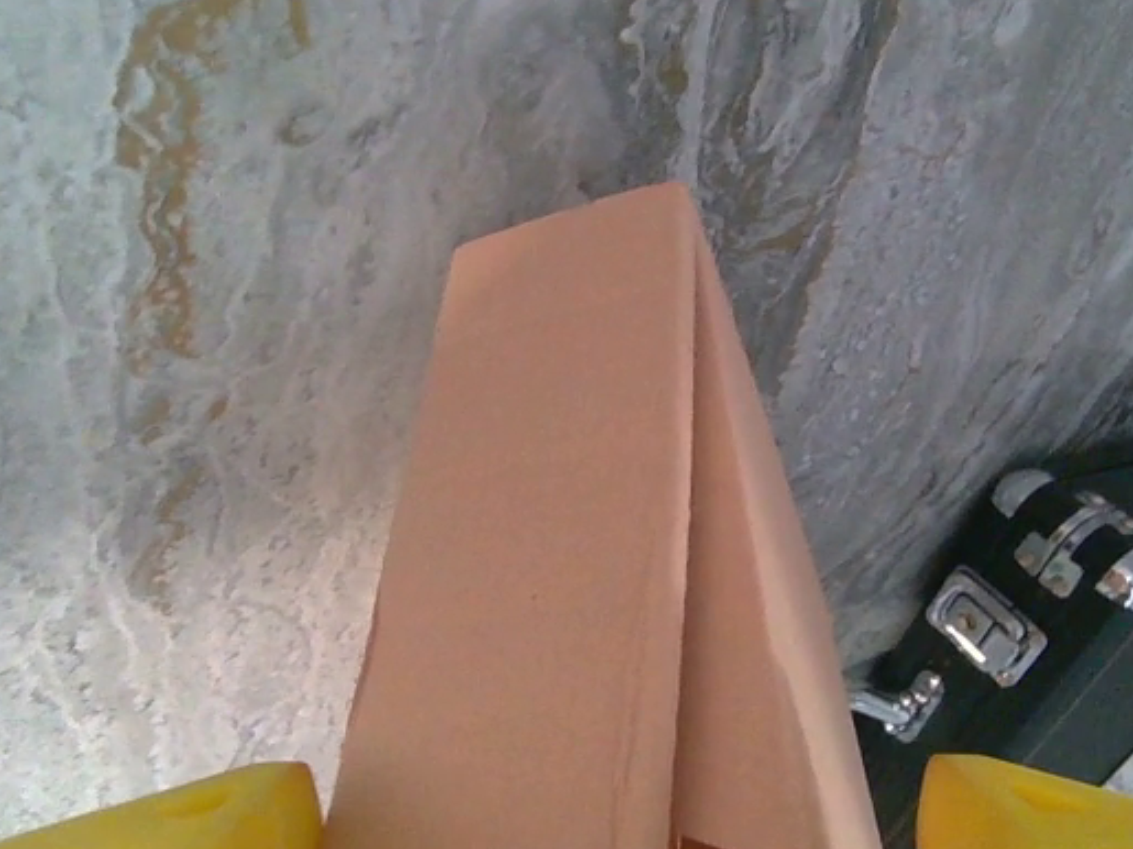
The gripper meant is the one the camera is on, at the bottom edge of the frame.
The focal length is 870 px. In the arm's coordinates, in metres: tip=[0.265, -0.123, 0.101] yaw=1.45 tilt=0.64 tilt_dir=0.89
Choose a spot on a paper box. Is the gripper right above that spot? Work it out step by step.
Paper box: pixel (599, 751)
Going straight down, the gripper lands at: (333, 381)
Gap right in the image ≈ -0.002 m
Gap up in the image ≈ 0.014 m (measured in the arm's xy plane; from this camera angle, the point appears below the landing spot)
Image right, in the arm's axes = (cos(yaw), sin(yaw)) = (cos(1.45), sin(1.45)) = (0.121, 0.993)
Image up, in the arm's axes = (-sin(yaw), cos(yaw)) = (-0.993, 0.121)
Move = gap right × image right + gap up × image up = -0.002 × (0.121, 0.993) + 0.014 × (-0.993, 0.121) = (-0.014, 0.000) m
Goal = tip + move = (0.265, -0.123) + (-0.014, 0.000) = (0.251, -0.123) m
Length of the move = √((-0.014)² + 0.000²) = 0.014 m
Lined up (within 0.02 m)? 0.014 < 0.02, so yes
